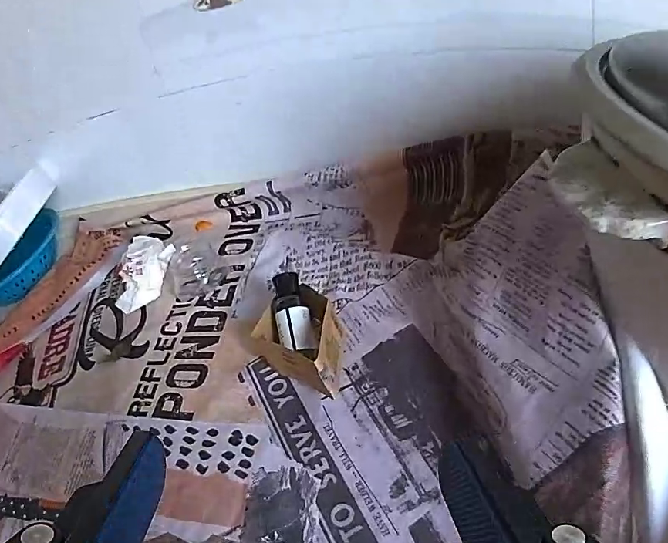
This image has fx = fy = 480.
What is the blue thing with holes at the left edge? A plastic basket
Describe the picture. A gripper's two jaws face a surface covered in printed newspaper-style sheets, with a dark bottle in a small open box, a crumpled wrapper, clear plastic, a blue basket and some pale round containers around it.
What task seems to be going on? The gripper seems to be reaching toward a small dark bottle in an open cardboard box.
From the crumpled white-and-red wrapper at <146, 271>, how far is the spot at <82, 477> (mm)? 214
